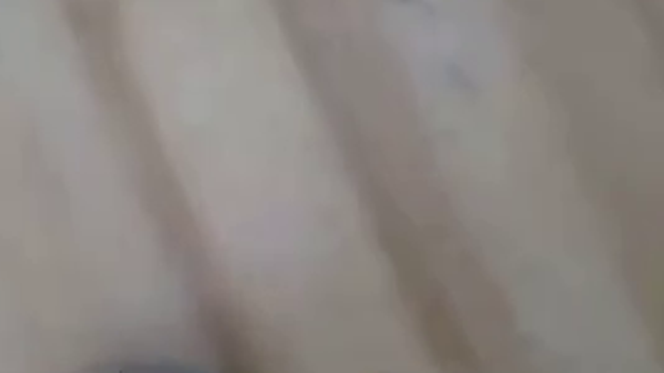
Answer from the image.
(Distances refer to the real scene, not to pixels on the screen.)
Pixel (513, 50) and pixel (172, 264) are 9 centimeters apart.
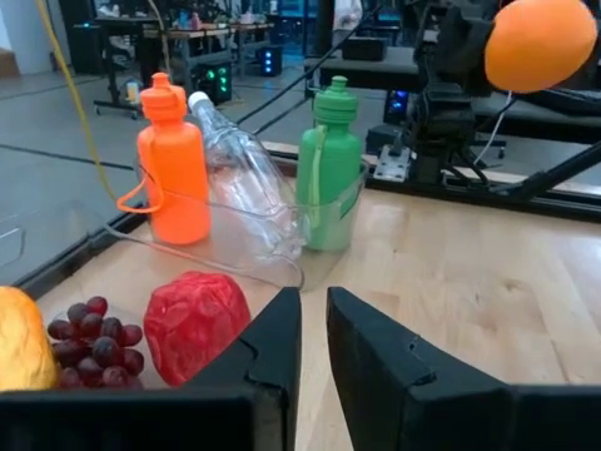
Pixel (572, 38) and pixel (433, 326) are 26 centimeters apart.
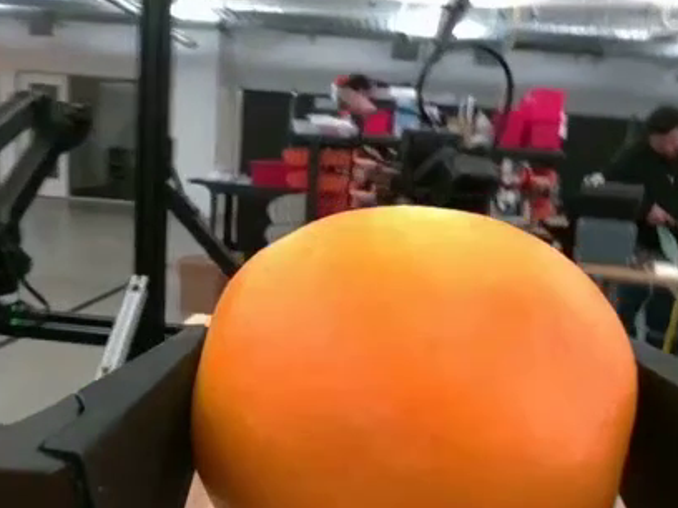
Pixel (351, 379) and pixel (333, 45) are 489 centimeters apart.
